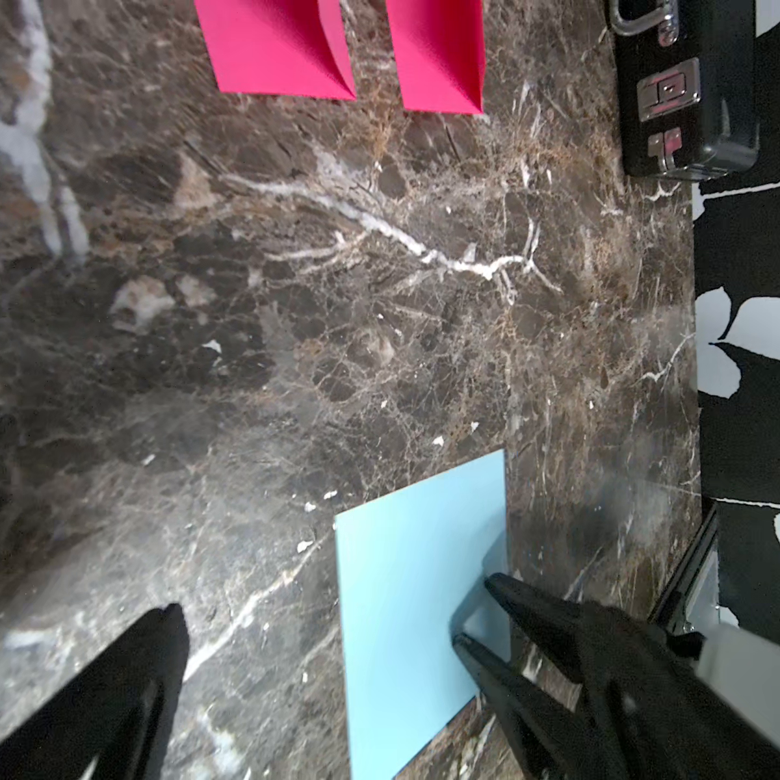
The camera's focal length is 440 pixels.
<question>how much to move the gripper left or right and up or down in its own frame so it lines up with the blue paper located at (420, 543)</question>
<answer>right by 1.6 centimeters, then down by 6.4 centimeters</answer>
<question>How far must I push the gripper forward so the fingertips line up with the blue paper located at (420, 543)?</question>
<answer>8.3 centimeters</answer>
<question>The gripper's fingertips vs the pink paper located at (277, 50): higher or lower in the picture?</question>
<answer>lower</answer>
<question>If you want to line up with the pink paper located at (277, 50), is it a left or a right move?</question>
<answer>left</answer>
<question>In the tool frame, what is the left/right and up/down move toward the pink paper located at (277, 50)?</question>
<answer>left by 3.6 centimeters, then up by 11.4 centimeters</answer>
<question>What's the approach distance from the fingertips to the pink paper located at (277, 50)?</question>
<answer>11.3 centimeters</answer>
